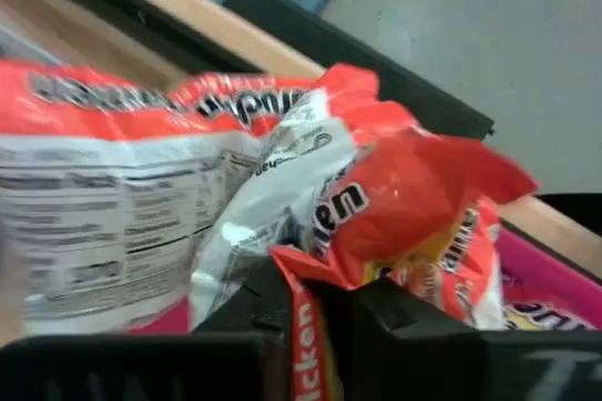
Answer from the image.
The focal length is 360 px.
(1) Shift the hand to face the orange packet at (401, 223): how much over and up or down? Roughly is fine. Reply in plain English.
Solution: Shift 14 mm to the right and 24 mm up.
